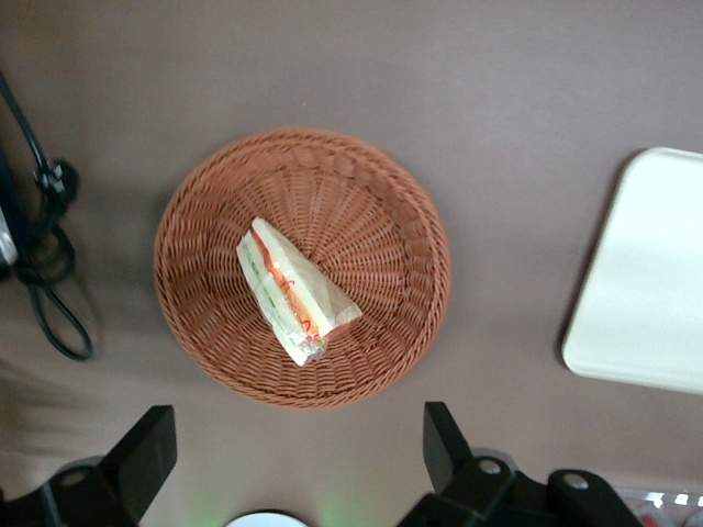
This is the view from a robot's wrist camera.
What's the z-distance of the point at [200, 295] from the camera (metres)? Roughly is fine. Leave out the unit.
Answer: 0.46
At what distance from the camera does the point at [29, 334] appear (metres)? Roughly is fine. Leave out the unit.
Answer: 0.50
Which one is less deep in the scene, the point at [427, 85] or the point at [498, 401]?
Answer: point at [427, 85]
